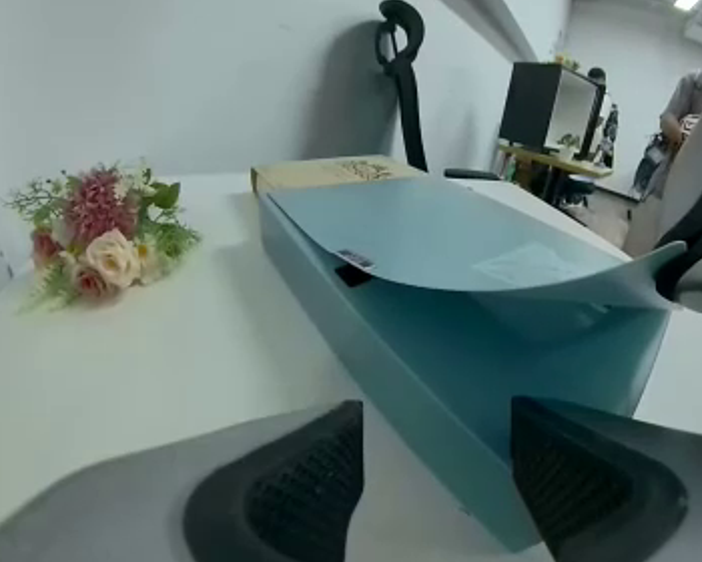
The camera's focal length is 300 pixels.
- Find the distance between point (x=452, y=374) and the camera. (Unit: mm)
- About 124 millimeters.
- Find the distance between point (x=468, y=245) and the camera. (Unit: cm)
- About 16.4 centimeters.
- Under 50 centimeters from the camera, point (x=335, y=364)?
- yes
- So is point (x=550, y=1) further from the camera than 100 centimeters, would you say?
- yes
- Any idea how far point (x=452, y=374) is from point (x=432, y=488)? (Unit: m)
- Roughly 0.067 meters.
